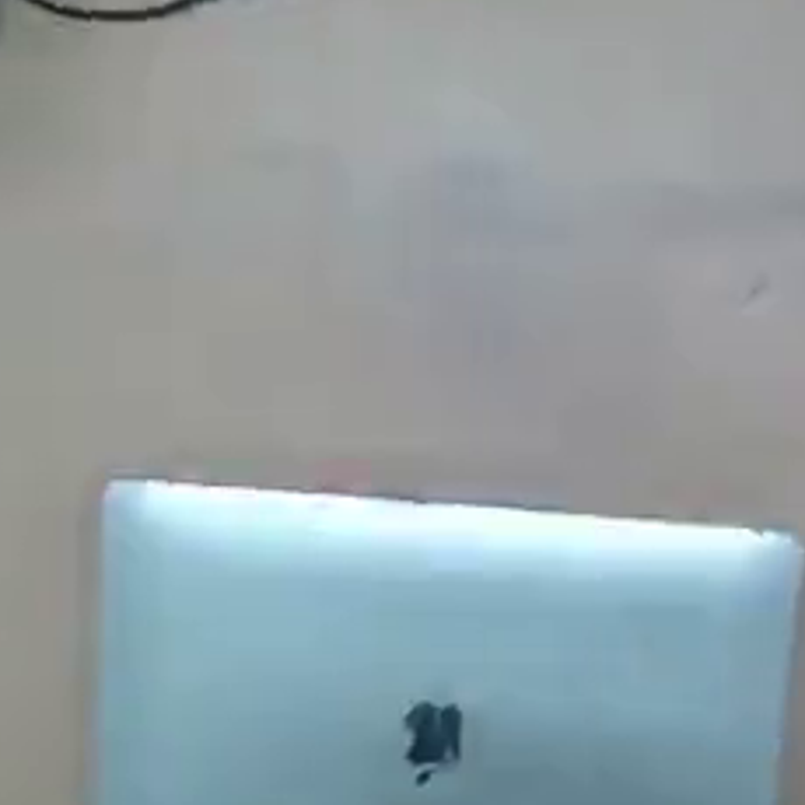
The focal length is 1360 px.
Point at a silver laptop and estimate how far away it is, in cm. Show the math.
Location: (442, 733)
Edge pixels: (97, 706), (777, 763)
Size in pixels = √((777 − 97)² + (763 − 706)²) = 682 px
Real size ≈ 30.3 cm
Distance = focal length × real size ÷ size in pixels = 1360 × 30.3 ÷ 682 = 60.4 cm
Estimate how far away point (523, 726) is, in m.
0.599
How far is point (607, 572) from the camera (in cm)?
58.7
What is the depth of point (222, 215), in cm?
57.8
